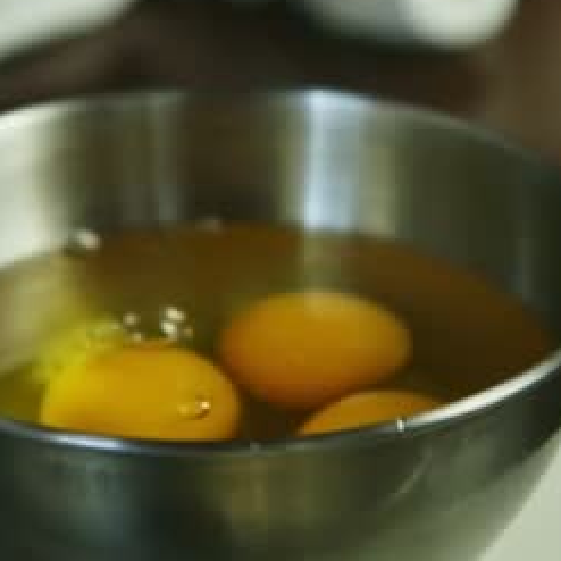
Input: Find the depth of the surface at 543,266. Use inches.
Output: Around 25.9 inches.
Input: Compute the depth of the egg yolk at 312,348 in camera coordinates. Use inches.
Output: Around 25.5 inches.
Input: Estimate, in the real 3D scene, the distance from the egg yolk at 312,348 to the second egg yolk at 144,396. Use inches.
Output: Around 1.7 inches.
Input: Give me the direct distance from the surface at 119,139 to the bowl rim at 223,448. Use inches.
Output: Around 5.7 inches.
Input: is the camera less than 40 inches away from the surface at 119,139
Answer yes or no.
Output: Yes.
